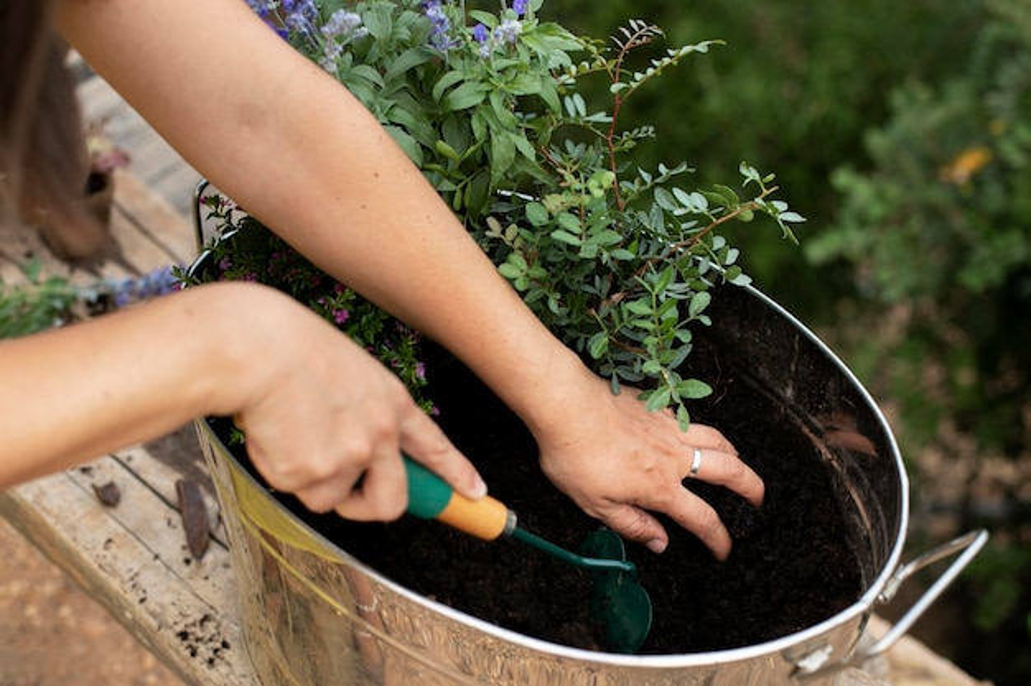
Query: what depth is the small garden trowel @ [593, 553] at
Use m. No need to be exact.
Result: Close to 1.06 m.
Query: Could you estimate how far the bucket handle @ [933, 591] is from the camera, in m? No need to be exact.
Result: The depth is 1.02 m.
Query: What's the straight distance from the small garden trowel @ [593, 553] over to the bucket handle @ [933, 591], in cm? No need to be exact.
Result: approx 20 cm
